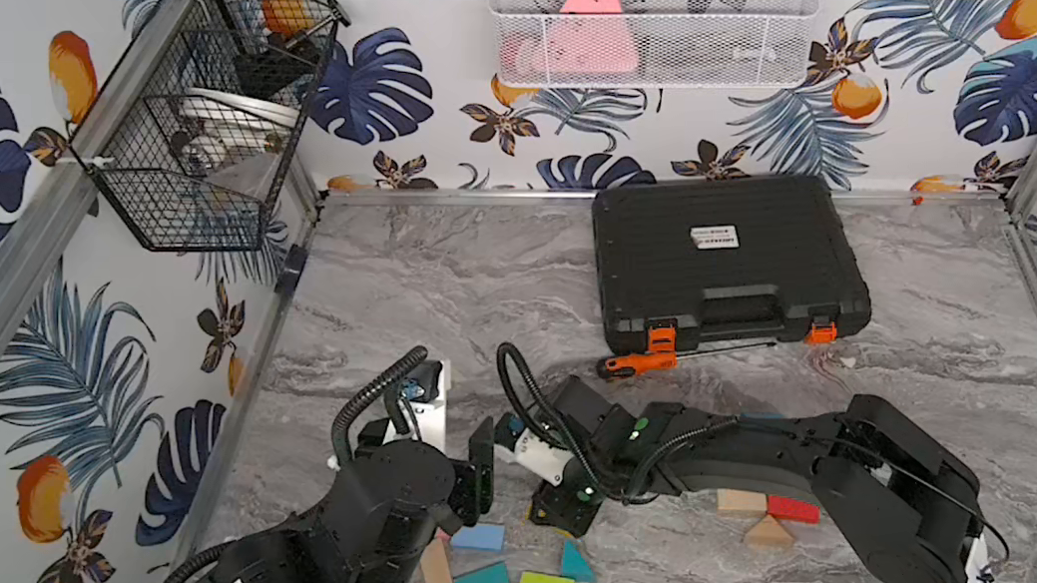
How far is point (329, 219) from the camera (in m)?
1.23
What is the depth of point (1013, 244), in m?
1.21
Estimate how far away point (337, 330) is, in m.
1.08
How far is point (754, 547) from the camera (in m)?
0.88
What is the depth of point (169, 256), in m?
0.92
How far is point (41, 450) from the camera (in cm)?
70.2
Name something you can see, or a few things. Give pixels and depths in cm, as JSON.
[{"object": "natural wood triangle block", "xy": [763, 534], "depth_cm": 88.1}, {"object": "black corner bracket", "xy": [298, 254], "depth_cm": 116.3}, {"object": "black plastic tool case", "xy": [689, 260], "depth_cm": 108.5}, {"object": "black wire basket", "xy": [187, 145], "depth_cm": 85.2}]
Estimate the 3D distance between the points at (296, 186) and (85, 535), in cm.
61.2
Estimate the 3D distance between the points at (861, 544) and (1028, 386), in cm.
62.2
